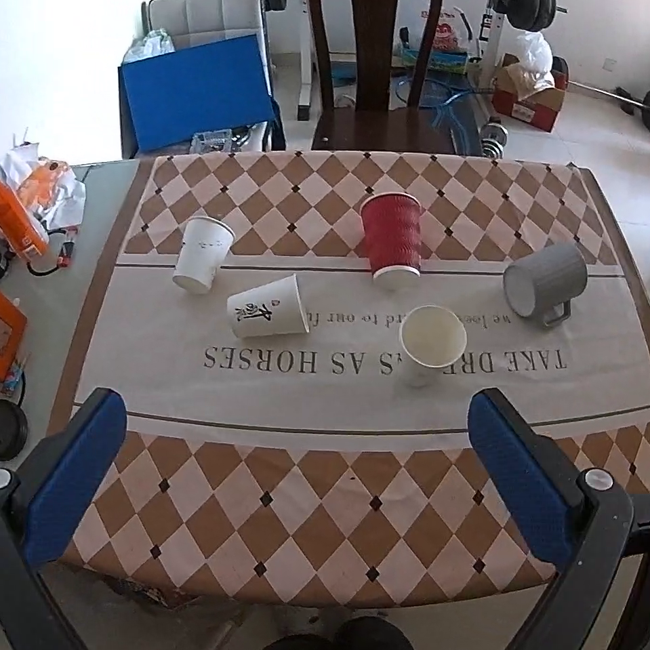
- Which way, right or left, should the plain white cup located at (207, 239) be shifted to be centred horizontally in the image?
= right
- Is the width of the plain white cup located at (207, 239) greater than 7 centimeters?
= No.
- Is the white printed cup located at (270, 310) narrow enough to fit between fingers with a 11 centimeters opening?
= Yes.
